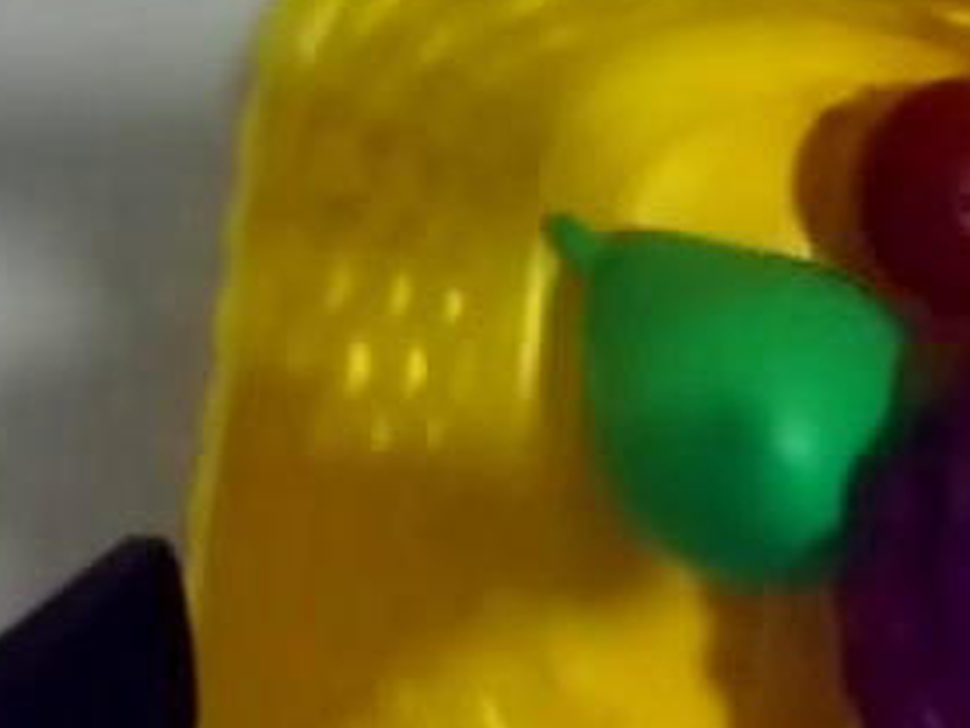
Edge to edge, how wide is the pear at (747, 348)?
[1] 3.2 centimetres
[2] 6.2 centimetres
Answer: [2]
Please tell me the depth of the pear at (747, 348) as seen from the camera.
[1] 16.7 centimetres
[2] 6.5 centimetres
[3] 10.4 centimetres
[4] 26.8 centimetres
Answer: [4]
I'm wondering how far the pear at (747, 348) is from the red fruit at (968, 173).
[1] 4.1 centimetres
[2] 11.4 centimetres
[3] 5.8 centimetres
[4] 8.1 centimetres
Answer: [3]
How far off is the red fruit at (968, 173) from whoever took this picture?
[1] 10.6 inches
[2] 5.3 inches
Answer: [1]
